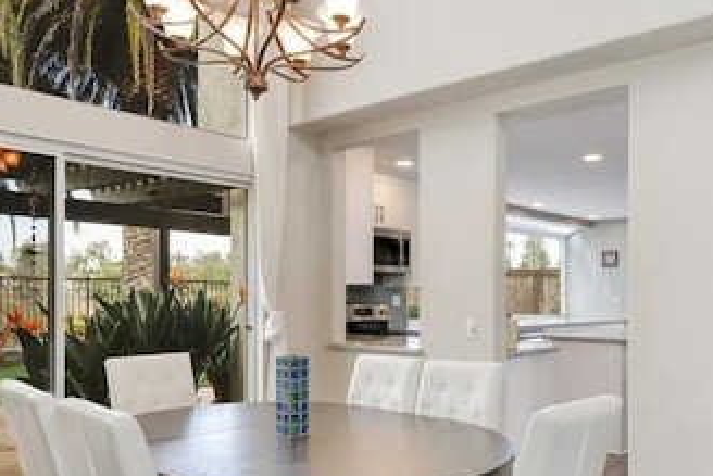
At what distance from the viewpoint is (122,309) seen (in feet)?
13.2

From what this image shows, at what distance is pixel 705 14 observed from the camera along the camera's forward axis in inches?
110

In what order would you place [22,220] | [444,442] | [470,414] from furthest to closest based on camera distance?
[22,220] → [470,414] → [444,442]

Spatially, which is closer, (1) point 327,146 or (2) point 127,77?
(2) point 127,77

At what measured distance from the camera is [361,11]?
4.34 meters

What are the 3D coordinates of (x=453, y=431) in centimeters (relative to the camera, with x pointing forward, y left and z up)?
(235, -36, -72)

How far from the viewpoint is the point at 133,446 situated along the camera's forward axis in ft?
5.19

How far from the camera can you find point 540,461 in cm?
152

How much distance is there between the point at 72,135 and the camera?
3.81m

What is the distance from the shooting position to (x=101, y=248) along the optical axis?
397 centimetres

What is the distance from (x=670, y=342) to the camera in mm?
3034

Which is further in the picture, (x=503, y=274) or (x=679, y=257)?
(x=503, y=274)

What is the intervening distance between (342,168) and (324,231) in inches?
19.1

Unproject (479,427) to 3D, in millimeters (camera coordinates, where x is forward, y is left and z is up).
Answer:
(2441, -477, -730)

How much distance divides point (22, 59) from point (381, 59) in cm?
195

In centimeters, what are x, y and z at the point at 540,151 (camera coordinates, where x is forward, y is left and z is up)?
(580, -164, 75)

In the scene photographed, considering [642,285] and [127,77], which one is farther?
[127,77]

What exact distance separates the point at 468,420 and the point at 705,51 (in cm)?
203

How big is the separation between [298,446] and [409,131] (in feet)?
8.77

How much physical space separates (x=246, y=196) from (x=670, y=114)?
2834mm

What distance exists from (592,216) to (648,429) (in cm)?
660

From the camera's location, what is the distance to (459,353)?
13.0ft

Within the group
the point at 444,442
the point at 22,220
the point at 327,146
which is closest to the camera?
the point at 444,442
